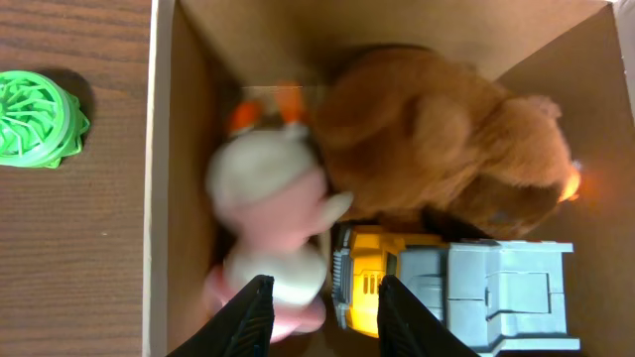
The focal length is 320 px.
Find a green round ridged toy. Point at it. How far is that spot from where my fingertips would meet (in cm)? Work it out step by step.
Where the fingertips would meet: at (316, 293), depth ≈ 9.5 cm
Green round ridged toy: at (45, 124), depth ≈ 16.9 cm
Ahead = object depth - fingertip depth = 16.9 - 9.5 = 7.4 cm
Right of the fingertips ≈ -14.5 cm
Down from the fingertips ≈ -6.3 cm
Distance = √(ahead² + right² + down²) = √(7.4² + (-14.5)² + (-6.3)²) = 17.5 cm
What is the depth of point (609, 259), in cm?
13.4
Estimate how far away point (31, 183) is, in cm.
18.8
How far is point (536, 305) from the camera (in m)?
0.138
